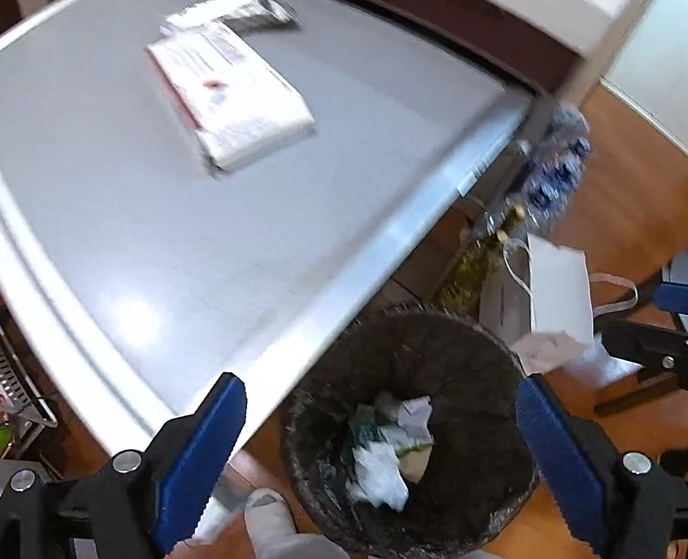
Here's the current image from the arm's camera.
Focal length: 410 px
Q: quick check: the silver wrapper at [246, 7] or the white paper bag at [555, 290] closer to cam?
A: The silver wrapper.
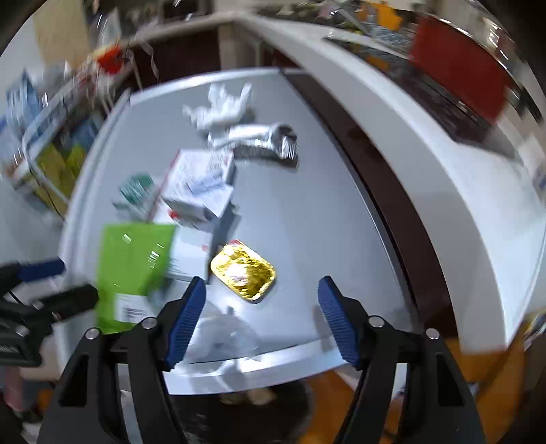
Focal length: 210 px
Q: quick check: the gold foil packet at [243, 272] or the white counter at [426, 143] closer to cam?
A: The white counter.
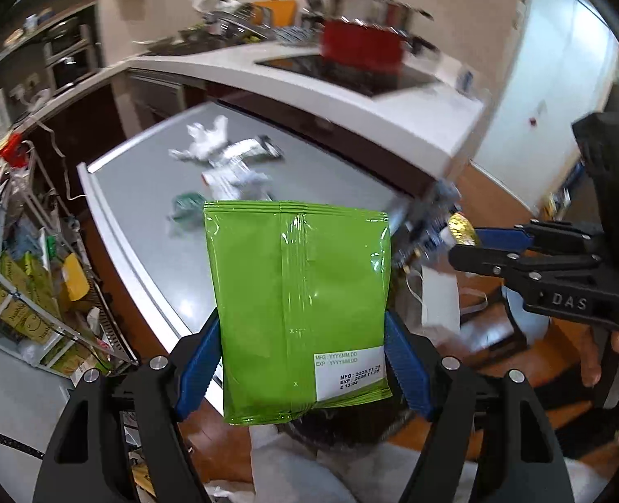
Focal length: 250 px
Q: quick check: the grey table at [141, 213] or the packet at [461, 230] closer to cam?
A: The packet.
